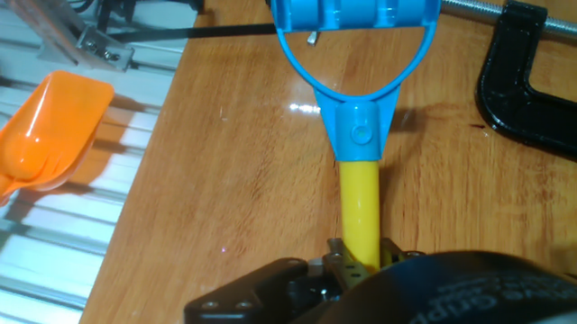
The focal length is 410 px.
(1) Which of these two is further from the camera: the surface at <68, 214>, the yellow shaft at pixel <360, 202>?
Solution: The surface at <68, 214>, by depth.
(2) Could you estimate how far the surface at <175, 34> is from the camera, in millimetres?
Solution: The surface at <175, 34> sits about 416 millimetres away.
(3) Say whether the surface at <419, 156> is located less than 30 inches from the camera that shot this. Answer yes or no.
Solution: yes
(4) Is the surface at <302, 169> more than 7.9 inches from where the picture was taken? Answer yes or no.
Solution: yes
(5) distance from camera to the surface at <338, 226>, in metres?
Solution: It's 0.339 metres away.
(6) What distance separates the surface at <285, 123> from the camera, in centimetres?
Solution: I'd estimate 37.6 centimetres.
